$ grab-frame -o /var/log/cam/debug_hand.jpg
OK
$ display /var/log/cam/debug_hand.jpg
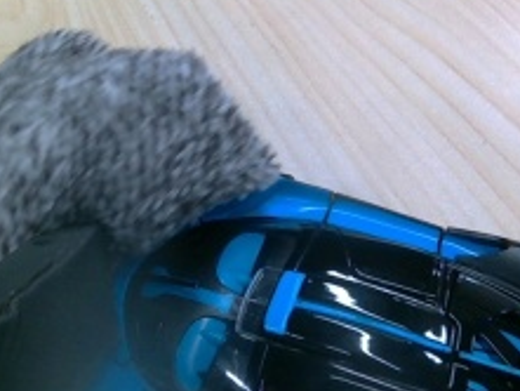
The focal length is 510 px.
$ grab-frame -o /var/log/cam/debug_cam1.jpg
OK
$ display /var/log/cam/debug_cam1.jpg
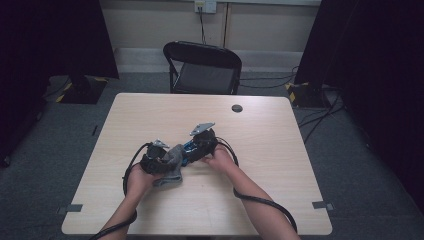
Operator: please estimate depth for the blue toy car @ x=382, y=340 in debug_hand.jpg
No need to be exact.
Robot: 0.08 metres
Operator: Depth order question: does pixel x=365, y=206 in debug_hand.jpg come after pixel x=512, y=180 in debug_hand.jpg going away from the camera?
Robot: no
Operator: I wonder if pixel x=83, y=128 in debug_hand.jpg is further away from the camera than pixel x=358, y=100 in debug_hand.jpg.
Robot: no
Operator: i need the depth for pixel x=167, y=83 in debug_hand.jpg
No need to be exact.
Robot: 0.09 metres
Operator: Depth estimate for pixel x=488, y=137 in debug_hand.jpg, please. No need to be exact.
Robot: 0.14 metres
